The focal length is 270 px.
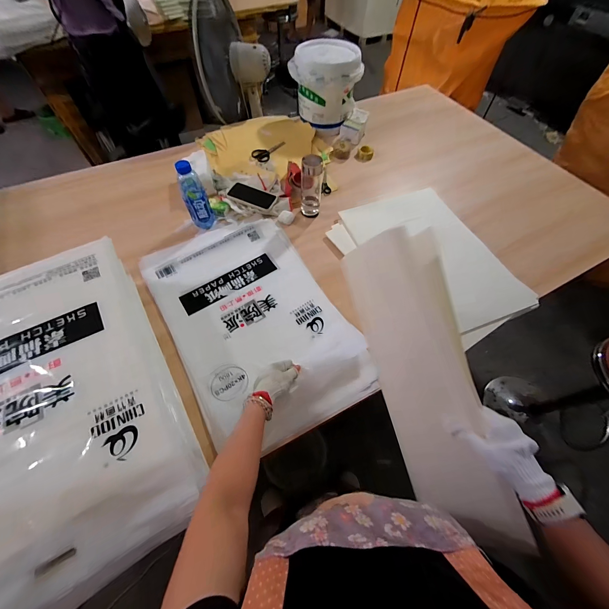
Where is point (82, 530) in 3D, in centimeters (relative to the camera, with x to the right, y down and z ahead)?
(-31.2, 31.8, 38.5)

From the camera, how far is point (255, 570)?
0.775ft

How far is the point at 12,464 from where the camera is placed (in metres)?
0.399

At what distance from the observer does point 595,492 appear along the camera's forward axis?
1383 mm

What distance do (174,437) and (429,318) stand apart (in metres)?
0.459

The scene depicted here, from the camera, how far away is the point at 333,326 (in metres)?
0.708

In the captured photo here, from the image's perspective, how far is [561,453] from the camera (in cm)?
142.2

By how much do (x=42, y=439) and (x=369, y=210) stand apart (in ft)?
2.967

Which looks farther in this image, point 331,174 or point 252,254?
point 331,174

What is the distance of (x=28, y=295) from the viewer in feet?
1.839

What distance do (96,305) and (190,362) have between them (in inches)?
8.86

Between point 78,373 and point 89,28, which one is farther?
point 89,28

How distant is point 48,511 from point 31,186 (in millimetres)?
1073

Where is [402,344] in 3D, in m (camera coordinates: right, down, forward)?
(0.171, 0.069, 0.478)

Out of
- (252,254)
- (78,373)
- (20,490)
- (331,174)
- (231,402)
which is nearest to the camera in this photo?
(20,490)

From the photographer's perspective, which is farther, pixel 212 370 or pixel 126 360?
pixel 212 370

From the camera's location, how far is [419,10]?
1580 mm

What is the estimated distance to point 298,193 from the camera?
0.912 meters

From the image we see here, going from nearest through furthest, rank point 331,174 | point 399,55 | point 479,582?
1. point 479,582
2. point 331,174
3. point 399,55

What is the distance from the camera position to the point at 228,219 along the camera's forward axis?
35.55 inches

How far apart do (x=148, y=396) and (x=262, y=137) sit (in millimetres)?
1032

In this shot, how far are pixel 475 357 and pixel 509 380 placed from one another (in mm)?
174

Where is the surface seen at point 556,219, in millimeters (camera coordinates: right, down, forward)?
(909, -306, 987)
